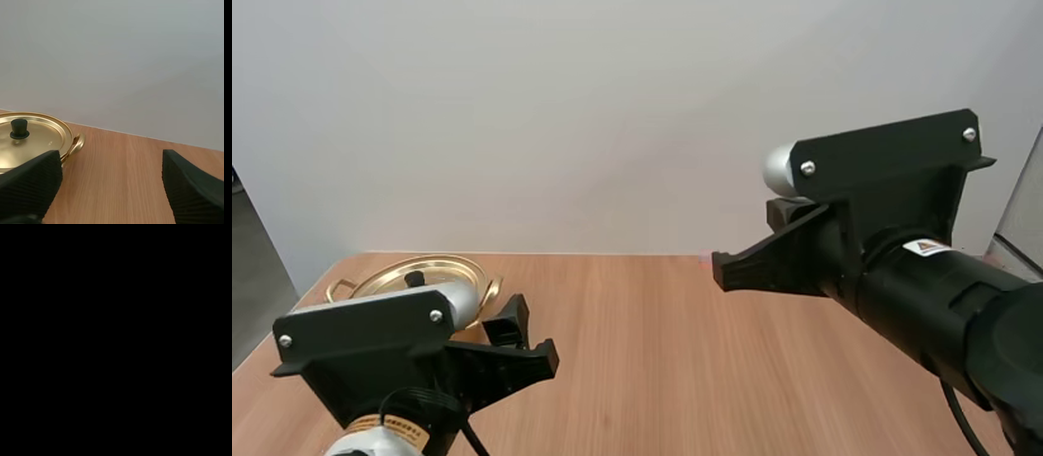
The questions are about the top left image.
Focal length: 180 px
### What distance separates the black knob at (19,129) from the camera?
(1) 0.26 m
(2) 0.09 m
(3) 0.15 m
1

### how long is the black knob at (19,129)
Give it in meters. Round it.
0.03 m

